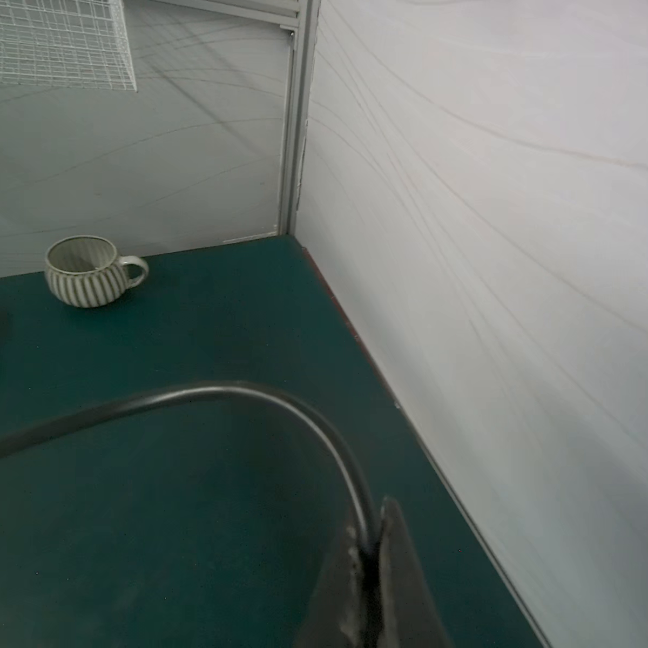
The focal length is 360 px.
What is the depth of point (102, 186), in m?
0.62
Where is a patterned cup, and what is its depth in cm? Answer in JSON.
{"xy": [88, 277], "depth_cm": 55.8}
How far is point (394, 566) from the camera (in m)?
0.07
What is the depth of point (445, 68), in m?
0.42
